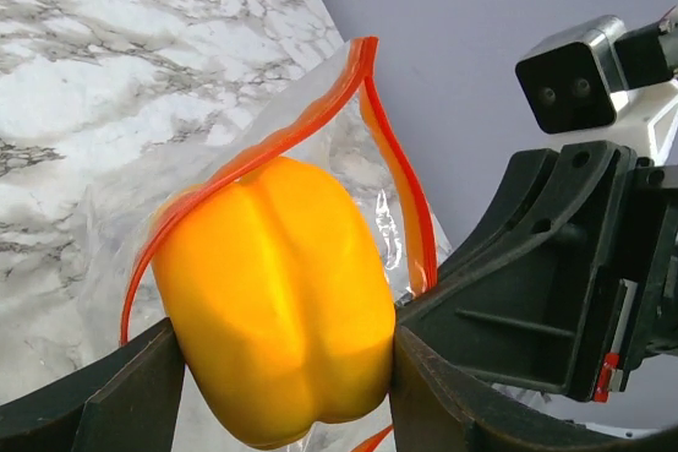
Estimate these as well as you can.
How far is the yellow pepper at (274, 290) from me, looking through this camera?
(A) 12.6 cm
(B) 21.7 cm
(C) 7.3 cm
(A)
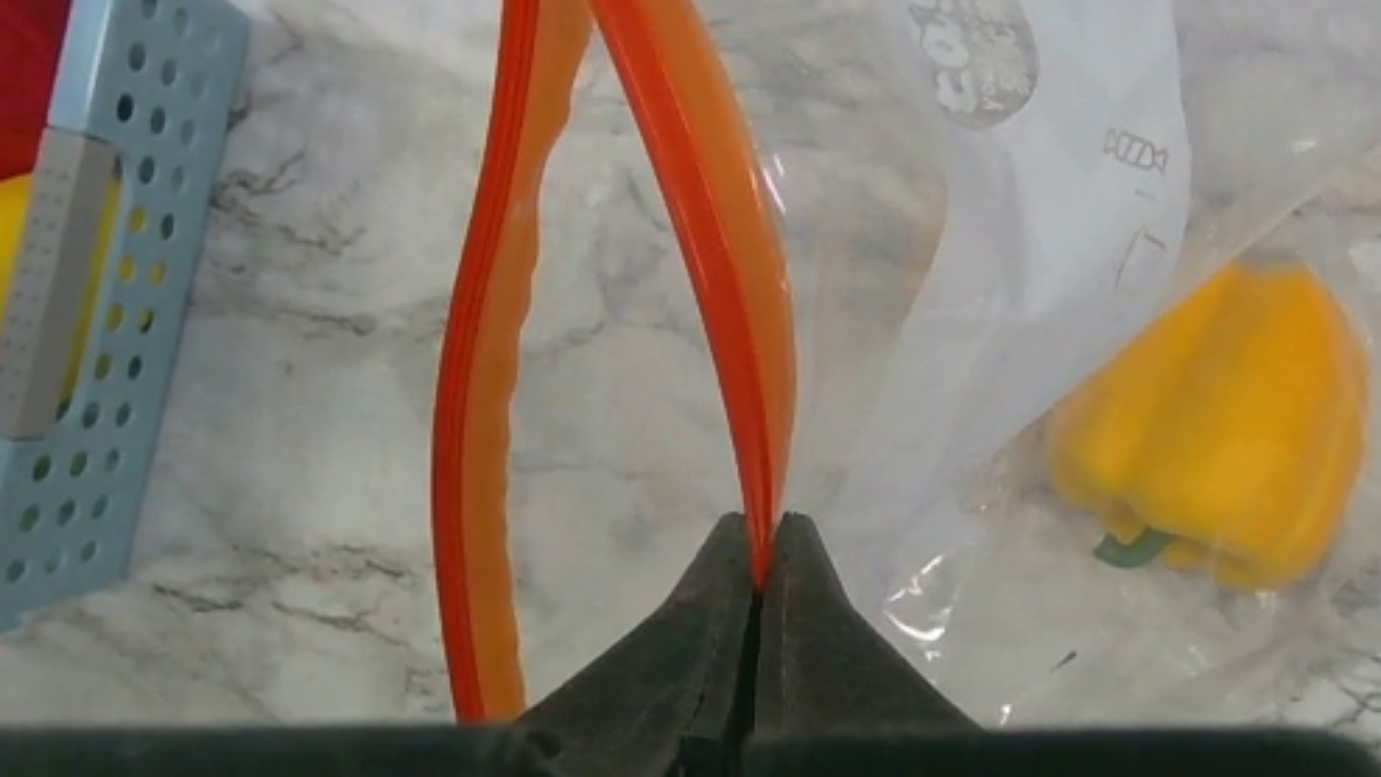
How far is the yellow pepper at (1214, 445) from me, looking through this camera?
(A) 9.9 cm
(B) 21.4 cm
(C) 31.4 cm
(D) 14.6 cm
(C)
